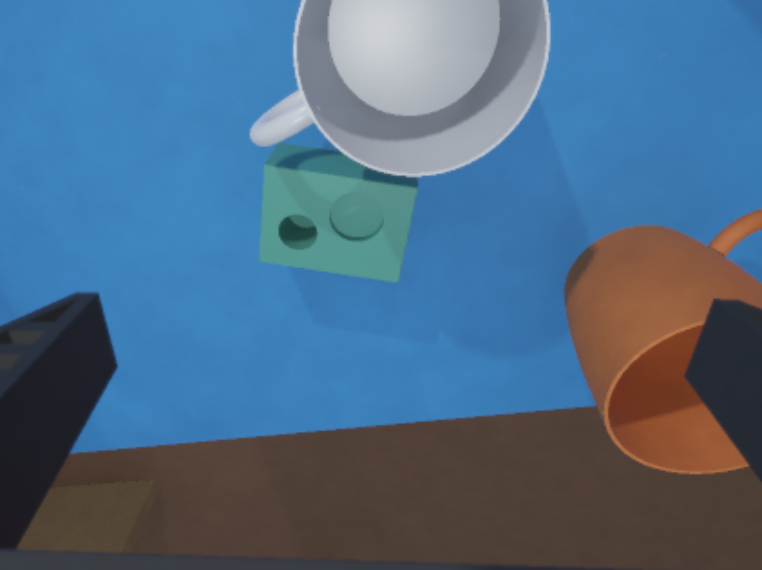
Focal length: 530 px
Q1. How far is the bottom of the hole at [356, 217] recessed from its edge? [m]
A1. Around 0.005 meters

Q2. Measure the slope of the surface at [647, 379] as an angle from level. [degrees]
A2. Around 84 deg

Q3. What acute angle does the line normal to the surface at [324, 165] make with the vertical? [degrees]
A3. Around 89 deg

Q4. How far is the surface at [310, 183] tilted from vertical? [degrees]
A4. Around 89 deg

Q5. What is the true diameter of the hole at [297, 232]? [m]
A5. Around 0.021 meters

